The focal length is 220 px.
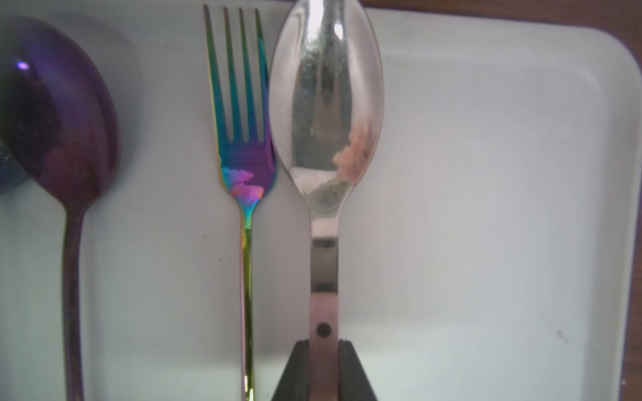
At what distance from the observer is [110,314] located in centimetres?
9.3

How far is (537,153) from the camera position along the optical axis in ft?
0.38

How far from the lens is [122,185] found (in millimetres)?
92

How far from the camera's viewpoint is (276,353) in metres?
0.10

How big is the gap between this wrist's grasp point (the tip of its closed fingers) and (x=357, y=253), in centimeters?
3.9

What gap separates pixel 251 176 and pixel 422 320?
0.347 ft

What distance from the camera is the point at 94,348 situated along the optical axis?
9.2 cm

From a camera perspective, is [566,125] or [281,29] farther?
[566,125]

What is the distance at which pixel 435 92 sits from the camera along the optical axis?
0.11m

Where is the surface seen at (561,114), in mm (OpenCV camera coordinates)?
(126, -49, 118)

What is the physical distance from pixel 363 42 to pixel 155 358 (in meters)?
0.15

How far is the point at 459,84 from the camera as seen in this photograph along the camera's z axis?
108mm

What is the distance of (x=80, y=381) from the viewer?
0.09 meters

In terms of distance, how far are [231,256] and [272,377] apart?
0.06 meters

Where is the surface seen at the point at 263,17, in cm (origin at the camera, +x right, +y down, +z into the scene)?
(-2.4, -7.9, 9.6)

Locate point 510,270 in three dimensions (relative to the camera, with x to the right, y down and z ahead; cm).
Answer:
(10.1, 2.8, 11.9)

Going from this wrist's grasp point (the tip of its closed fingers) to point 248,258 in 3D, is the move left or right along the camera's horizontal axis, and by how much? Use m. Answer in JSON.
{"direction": "left", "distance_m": 0.032}

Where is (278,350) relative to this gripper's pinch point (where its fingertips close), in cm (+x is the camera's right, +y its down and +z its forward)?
(-1.9, 0.8, 0.7)

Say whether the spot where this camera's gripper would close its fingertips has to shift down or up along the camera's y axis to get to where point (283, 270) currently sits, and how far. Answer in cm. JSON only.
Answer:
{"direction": "up", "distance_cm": 2.6}

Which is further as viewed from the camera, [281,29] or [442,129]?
[442,129]

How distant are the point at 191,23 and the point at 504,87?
0.480 feet

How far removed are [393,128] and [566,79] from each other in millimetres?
98

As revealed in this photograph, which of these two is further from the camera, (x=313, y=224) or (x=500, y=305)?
(x=500, y=305)

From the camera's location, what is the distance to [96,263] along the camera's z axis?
91mm

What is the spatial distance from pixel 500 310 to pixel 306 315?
104mm
